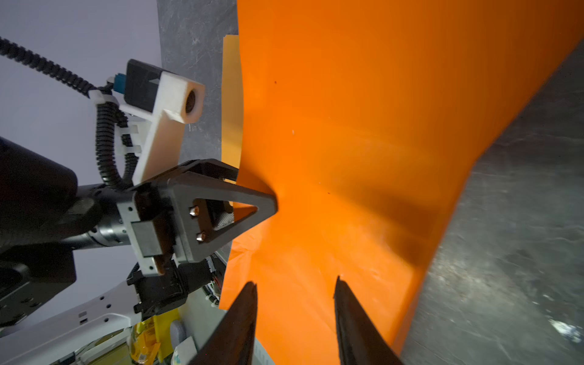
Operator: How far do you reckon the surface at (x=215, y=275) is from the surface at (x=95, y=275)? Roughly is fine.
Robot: 44cm
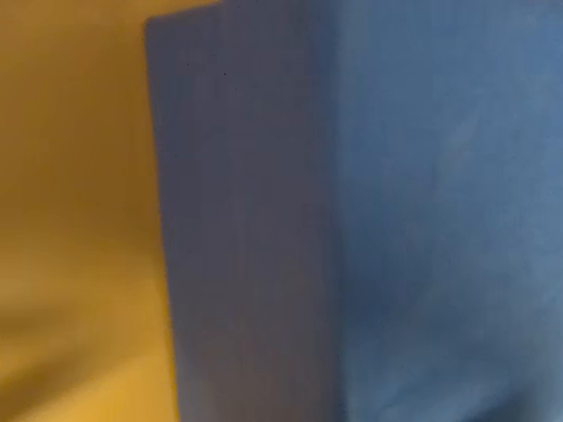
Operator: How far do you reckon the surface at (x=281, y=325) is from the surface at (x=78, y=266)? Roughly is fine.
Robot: 6cm
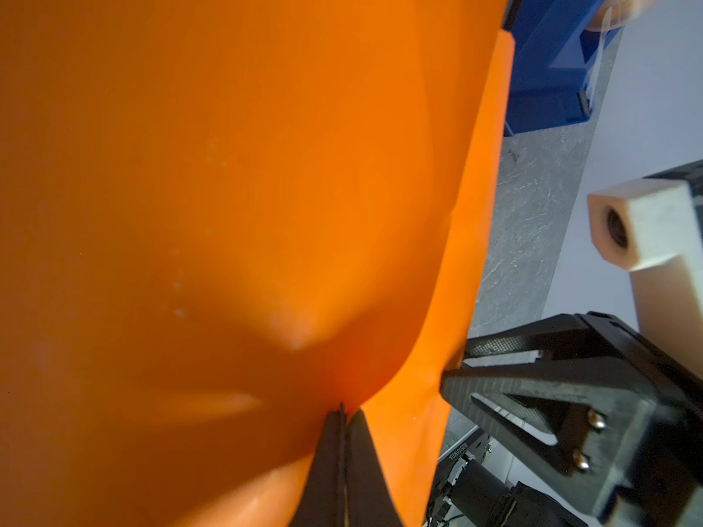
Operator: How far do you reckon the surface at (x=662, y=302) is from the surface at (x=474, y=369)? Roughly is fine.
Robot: 9cm
